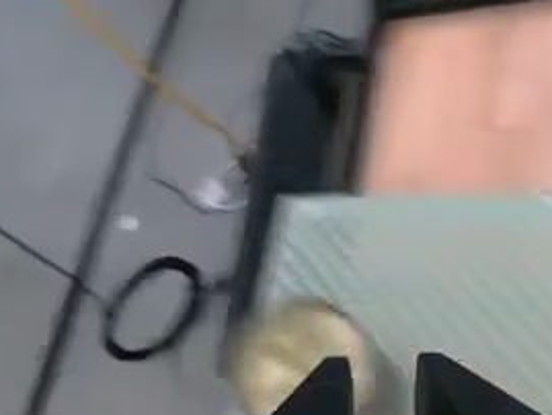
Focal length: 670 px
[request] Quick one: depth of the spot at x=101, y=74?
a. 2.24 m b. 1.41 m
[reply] a
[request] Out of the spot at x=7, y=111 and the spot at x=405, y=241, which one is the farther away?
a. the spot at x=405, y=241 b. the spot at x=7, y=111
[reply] b
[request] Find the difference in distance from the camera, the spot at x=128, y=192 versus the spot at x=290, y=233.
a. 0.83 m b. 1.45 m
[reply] b
